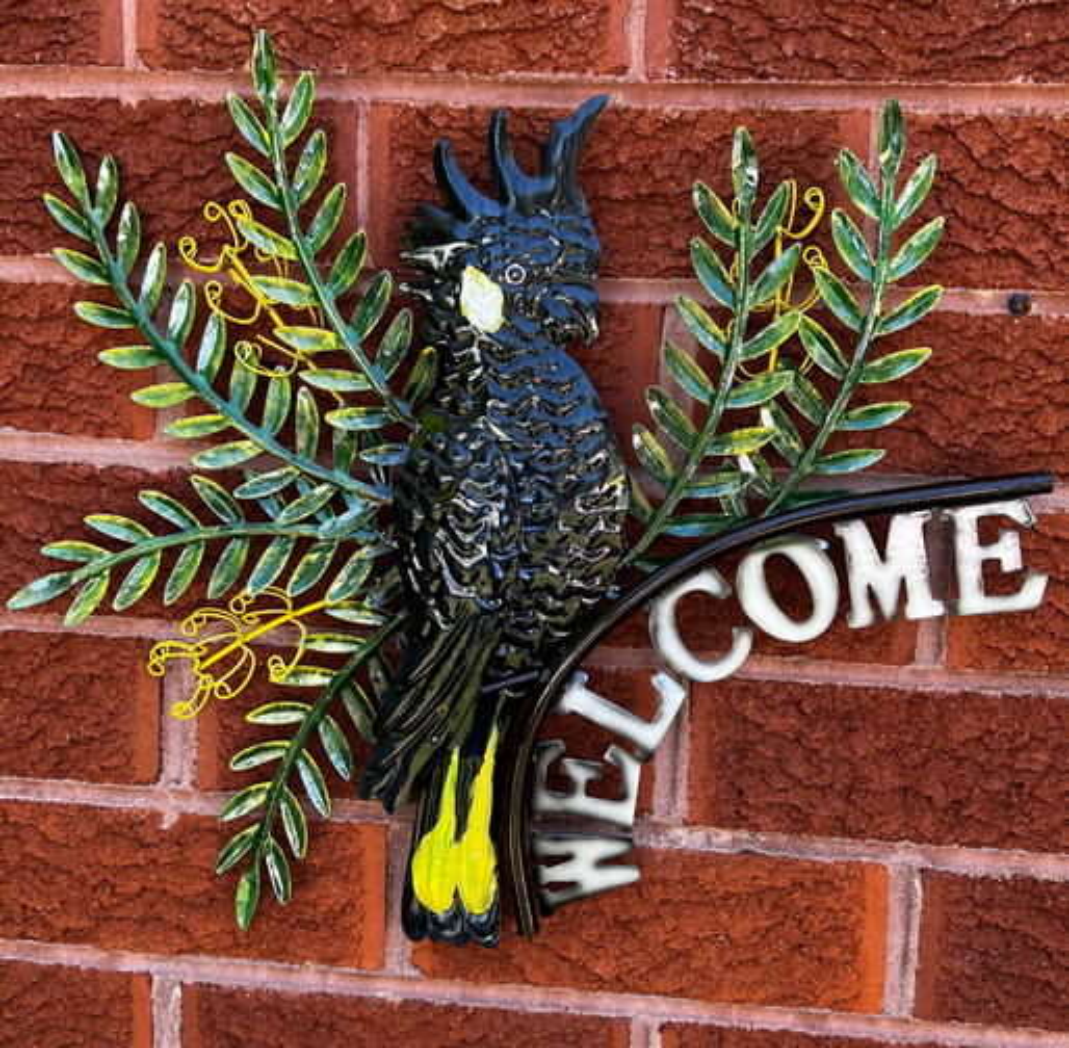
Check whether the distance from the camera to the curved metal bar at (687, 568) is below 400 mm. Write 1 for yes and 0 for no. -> 0
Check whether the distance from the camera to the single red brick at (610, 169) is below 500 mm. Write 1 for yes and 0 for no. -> 0
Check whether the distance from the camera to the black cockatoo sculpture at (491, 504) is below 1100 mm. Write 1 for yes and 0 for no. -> 1
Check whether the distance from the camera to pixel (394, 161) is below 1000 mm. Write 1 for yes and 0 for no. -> 1
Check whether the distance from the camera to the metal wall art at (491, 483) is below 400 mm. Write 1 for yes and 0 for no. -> 0
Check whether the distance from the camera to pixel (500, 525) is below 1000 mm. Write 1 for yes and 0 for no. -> 1
